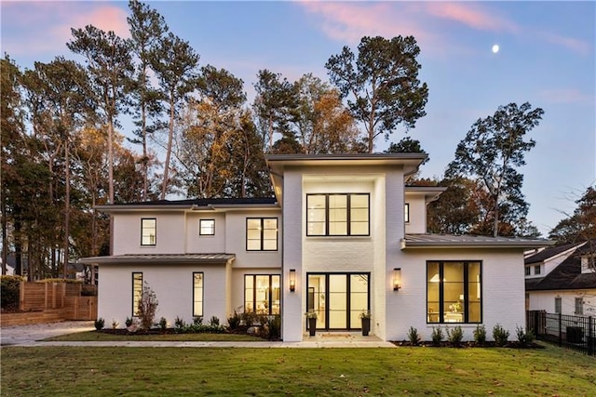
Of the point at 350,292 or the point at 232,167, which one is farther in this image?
the point at 232,167

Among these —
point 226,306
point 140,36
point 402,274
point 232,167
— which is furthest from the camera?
point 232,167

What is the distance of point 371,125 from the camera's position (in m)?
29.1

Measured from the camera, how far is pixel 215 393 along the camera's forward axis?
22.3 feet

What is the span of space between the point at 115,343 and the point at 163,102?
19.3 metres

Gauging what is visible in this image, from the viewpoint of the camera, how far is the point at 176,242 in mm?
19031

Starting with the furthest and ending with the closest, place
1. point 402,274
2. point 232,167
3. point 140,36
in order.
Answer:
point 232,167
point 140,36
point 402,274

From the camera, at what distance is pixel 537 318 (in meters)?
16.2

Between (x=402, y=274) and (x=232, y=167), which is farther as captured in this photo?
(x=232, y=167)

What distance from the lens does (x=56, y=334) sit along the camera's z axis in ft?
49.4

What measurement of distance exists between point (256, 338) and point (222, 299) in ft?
11.7

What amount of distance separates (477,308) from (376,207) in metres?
4.29

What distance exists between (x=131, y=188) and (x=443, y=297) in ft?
91.7

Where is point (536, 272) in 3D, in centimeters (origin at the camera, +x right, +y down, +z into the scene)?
(1549, 483, 2700)

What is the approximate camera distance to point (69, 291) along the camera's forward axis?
75.2 feet

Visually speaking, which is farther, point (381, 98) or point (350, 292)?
point (381, 98)

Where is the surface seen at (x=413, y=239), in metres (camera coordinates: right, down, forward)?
(3.72, 1.31, 13.35)

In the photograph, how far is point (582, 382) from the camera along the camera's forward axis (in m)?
8.01

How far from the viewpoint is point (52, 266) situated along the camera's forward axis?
105ft

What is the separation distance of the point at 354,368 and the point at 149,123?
79.8ft

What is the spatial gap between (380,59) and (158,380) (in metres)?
25.2

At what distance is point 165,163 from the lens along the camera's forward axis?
2919cm

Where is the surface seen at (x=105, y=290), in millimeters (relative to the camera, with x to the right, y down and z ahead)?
(-7627, 3657, 16516)
